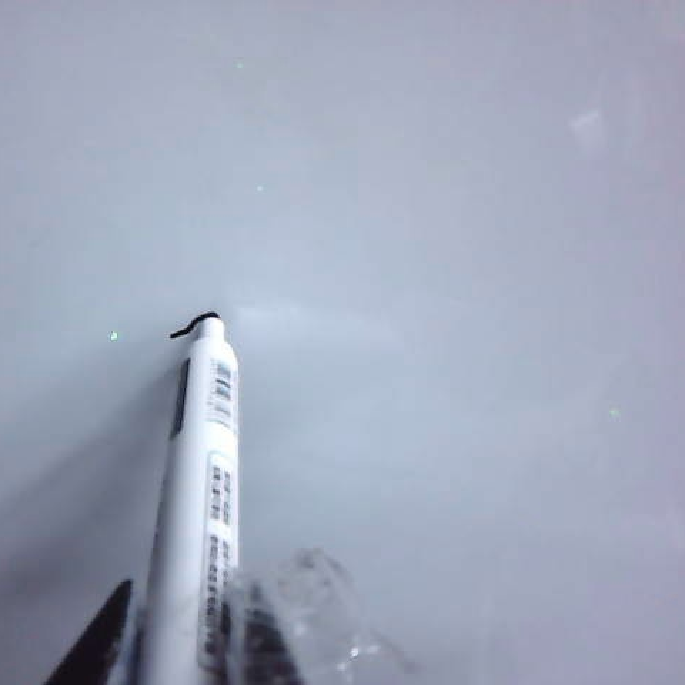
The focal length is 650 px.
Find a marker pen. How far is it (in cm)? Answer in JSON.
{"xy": [194, 550], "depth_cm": 10.3}
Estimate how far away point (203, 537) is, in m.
0.11
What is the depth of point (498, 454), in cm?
16.8
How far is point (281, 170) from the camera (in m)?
0.17
